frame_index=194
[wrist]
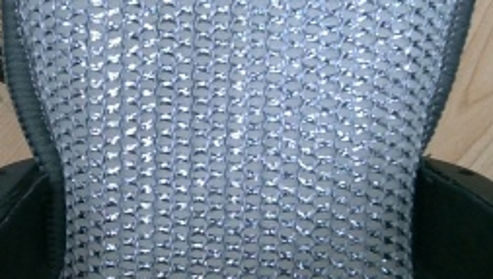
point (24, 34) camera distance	0.074 m
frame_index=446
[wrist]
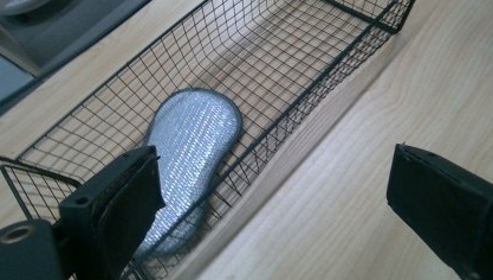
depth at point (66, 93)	0.344 m
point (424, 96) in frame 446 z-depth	0.254 m
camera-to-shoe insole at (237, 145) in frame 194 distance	0.080 m
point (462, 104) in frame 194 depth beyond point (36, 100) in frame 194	0.126 m
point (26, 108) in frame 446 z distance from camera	0.346 m
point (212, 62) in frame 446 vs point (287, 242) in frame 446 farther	Point (212, 62) in frame 446
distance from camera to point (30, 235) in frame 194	0.071 m
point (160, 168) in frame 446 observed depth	0.247 m
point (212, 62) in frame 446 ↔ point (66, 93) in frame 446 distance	0.205 m
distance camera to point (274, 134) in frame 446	0.264 m
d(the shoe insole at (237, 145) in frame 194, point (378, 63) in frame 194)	0.030 m
